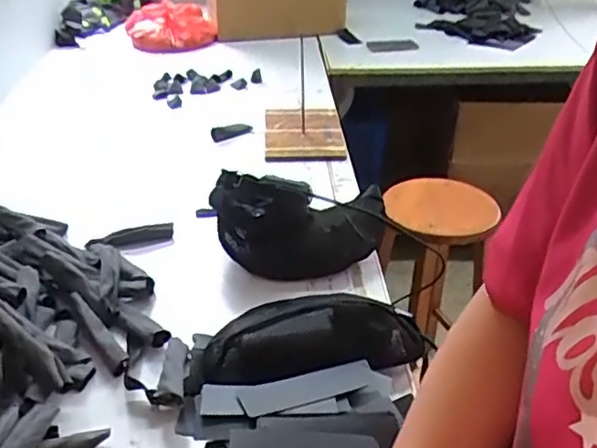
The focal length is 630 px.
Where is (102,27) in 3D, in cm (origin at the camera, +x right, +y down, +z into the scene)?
(-70.5, -70.5, 225.8)

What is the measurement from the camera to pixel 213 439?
0.679 metres

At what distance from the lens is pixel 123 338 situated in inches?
33.94

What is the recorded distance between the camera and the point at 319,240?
1.035 metres

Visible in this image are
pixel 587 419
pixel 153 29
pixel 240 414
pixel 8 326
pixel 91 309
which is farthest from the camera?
pixel 153 29

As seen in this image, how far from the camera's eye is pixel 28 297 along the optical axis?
35.59 inches

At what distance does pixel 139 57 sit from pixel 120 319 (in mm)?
1246

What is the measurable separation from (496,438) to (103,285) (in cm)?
67.9

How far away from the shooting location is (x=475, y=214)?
1.513 meters

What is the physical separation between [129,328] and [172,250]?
0.875ft

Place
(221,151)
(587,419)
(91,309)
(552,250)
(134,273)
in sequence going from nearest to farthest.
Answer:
(587,419) < (552,250) < (91,309) < (134,273) < (221,151)

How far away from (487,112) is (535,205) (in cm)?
166.3

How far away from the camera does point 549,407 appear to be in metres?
0.295

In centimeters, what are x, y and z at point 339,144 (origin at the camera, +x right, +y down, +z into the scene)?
(9.3, -18.0, 143.2)

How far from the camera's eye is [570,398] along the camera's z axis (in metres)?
0.279

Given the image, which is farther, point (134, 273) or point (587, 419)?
point (134, 273)

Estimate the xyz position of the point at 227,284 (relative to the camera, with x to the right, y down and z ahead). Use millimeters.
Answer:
(-112, 96, 994)

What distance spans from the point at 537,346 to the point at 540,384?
21 mm

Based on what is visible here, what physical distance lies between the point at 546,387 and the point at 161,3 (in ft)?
7.098

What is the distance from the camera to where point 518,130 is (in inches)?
78.33

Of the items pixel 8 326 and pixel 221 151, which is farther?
pixel 221 151

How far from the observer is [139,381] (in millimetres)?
812

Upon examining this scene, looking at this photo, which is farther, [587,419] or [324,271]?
[324,271]
